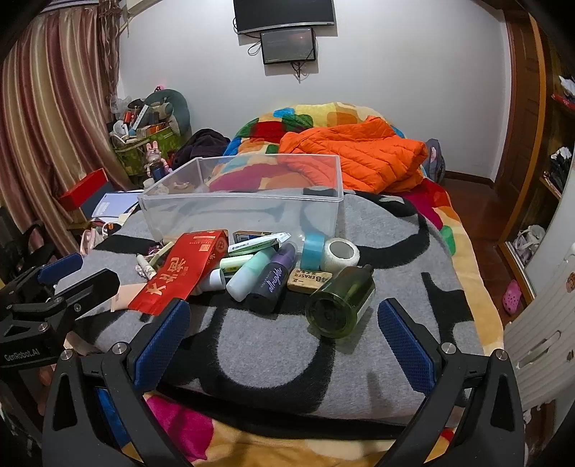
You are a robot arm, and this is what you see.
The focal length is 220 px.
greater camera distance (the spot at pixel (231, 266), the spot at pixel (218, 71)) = The spot at pixel (218, 71).
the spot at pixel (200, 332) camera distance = 0.171 metres.
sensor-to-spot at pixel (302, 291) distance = 0.203 metres.
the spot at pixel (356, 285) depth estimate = 0.157 metres.
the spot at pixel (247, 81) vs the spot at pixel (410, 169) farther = The spot at pixel (247, 81).
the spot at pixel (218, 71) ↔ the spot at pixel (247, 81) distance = 0.279 metres.
